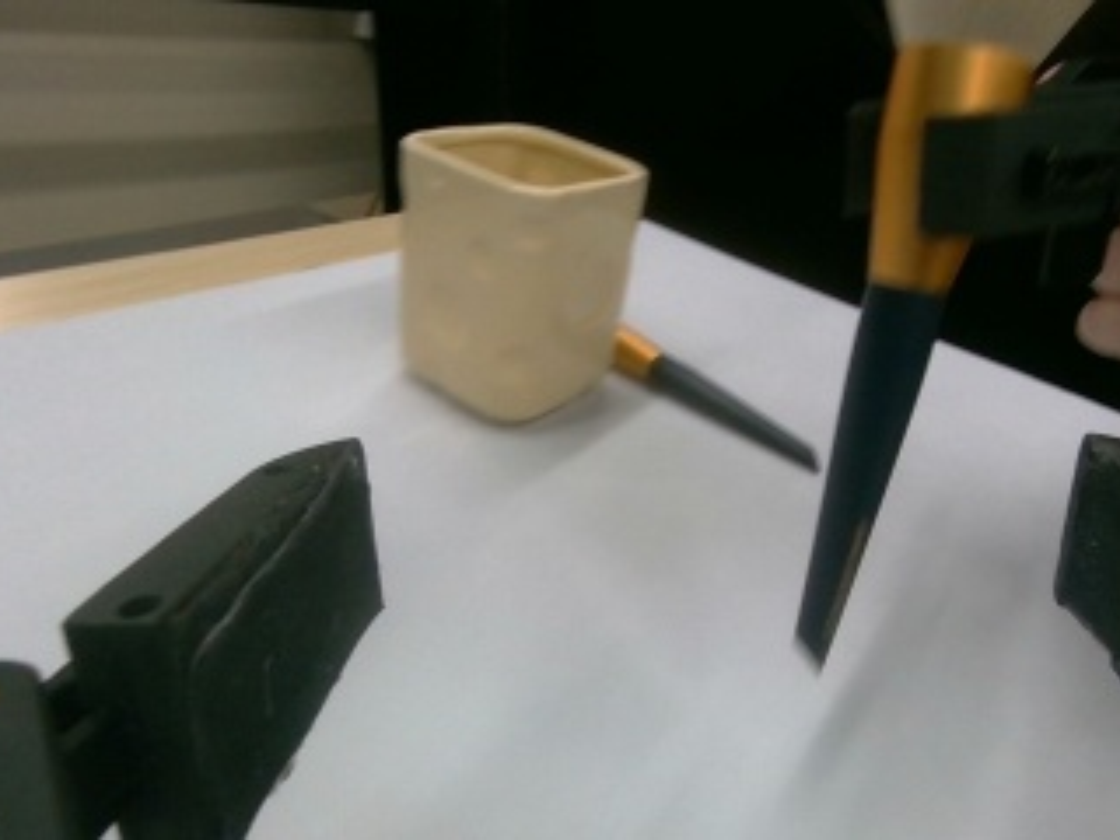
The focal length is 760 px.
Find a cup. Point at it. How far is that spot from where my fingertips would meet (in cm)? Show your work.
Where the fingertips would meet: pixel (710, 464), depth ≈ 11.2 cm
Cup: pixel (523, 201), depth ≈ 27.5 cm
Ahead = object depth − fingertip depth = 27.5 − 11.2 = 16.3 cm
Right of the fingertips ≈ -5.2 cm
Down from the fingertips ≈ -8.6 cm
Straight-line distance = √(ahead² + right² + down²) = √(16.3² + (-5.2)² + (-8.6)²) = 19.1 cm
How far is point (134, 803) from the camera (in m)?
0.06
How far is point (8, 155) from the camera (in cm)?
119.5
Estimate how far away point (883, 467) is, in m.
0.18
